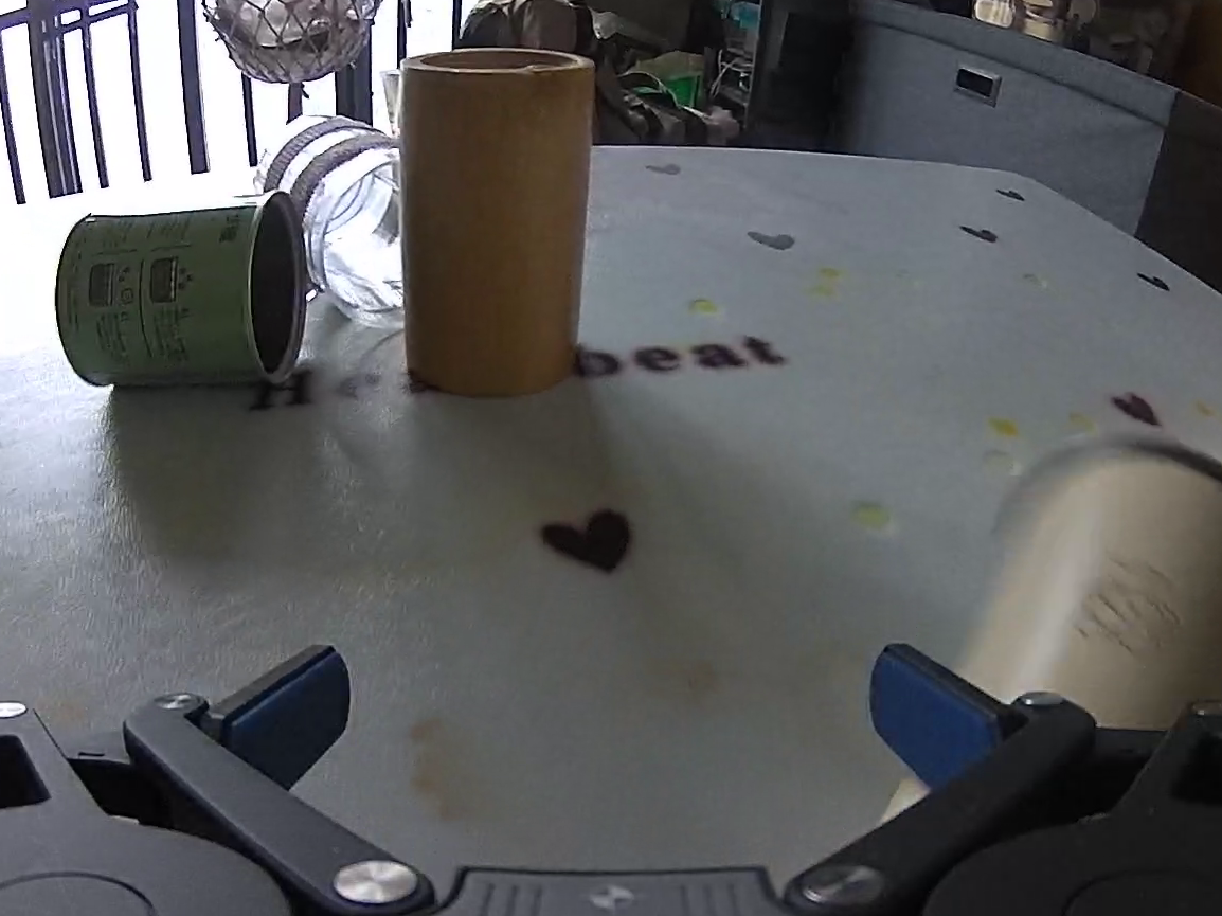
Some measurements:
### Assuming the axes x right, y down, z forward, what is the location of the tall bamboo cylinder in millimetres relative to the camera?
-39, -81, 254

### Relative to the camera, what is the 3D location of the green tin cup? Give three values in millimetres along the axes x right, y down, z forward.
-149, -60, 237

